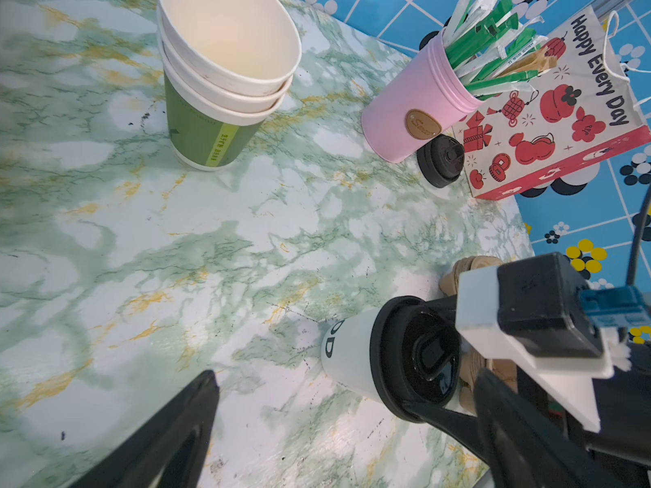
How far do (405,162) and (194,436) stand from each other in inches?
18.29

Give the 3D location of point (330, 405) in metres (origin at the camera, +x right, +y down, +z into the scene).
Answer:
(0.007, 0.156, 0.293)

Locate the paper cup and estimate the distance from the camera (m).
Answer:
(349, 358), 0.241 m

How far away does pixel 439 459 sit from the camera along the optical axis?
1.142 feet

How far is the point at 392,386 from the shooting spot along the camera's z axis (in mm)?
201

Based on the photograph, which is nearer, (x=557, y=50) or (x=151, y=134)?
(x=151, y=134)

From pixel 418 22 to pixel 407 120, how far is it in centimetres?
34.7

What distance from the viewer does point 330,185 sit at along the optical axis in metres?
0.37

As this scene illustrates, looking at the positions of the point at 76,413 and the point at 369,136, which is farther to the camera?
the point at 369,136

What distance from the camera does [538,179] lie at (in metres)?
0.51

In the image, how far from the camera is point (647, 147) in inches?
20.78

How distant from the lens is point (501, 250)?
58.0cm

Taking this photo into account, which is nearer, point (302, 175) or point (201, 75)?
point (201, 75)

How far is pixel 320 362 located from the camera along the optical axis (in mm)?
298

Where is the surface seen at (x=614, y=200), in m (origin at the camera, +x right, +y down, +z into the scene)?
(0.655, -0.092, 0.577)

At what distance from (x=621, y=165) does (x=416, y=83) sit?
586 millimetres

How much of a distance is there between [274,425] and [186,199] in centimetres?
21.4

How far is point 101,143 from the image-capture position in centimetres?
24.3
